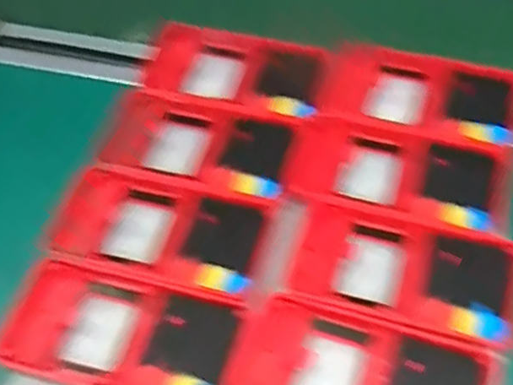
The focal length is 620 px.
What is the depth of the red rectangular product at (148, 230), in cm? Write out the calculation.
Opposite edges: (58, 212), (258, 235)
Actual span ≈ 11.4 cm
Span in pixels = sqrt((258 - 58)^2 + (235 - 212)^2) = 201 px
Distance from the camera = focal length * actual span / span in pixels = 620 * 11.4 / 201 = 35.2 cm
